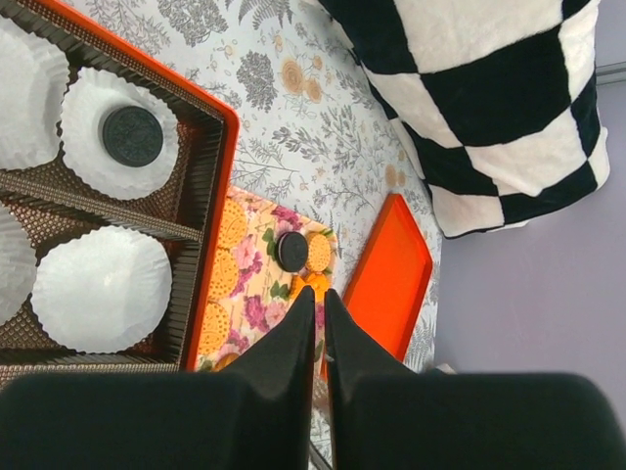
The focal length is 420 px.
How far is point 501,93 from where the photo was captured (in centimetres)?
50.8

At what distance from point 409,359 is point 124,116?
2.053 ft

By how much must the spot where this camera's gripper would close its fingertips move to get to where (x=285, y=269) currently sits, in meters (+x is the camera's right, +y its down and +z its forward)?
(-0.034, 0.019, 0.324)

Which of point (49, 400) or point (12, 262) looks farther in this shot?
point (12, 262)

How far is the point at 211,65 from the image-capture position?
0.405 meters

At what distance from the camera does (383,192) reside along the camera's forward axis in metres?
0.675

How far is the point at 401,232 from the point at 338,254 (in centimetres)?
18.9

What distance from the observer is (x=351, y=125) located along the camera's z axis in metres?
0.600

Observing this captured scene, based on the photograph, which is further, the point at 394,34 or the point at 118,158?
the point at 394,34

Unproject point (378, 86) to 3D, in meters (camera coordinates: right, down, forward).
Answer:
(0.091, -0.207, 0.586)

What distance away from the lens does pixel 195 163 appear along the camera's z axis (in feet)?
1.210

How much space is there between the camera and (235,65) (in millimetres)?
428

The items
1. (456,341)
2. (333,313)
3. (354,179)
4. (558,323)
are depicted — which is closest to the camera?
(333,313)

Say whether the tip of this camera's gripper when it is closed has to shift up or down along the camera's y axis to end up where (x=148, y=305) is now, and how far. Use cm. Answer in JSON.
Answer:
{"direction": "down", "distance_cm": 3.6}

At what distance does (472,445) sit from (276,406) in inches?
0.82

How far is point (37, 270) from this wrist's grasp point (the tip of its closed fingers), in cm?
22.0

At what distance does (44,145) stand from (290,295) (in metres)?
0.285

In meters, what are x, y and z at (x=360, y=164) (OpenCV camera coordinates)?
(0.071, -0.104, 0.620)

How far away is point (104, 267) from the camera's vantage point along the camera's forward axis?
0.318m

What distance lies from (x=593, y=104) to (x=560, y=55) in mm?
200

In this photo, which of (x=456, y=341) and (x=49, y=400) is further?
(x=456, y=341)

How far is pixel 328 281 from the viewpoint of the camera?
52.3 centimetres

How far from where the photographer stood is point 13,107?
275 millimetres

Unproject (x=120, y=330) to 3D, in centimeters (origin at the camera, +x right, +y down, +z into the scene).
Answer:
(-14.6, 7.3, 32.3)

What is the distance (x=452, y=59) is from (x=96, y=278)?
42.3 centimetres

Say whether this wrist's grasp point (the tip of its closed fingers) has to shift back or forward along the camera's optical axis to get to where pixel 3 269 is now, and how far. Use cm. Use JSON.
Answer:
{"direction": "forward", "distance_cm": 11.8}

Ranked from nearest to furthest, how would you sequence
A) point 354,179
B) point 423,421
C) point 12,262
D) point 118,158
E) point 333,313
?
point 423,421 → point 333,313 → point 12,262 → point 118,158 → point 354,179
